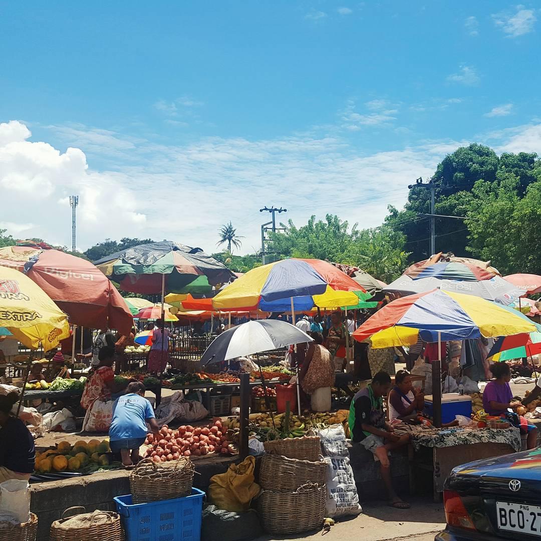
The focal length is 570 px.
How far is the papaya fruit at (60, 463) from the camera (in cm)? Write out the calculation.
Edge pixels: (60, 454), (60, 471)
True span ~ 19.1 cm
Span in pixels = 471 - 454 = 17 px
Depth = focal length * true span / span in pixels = 570 * 19.1 / 17 = 640.4 cm
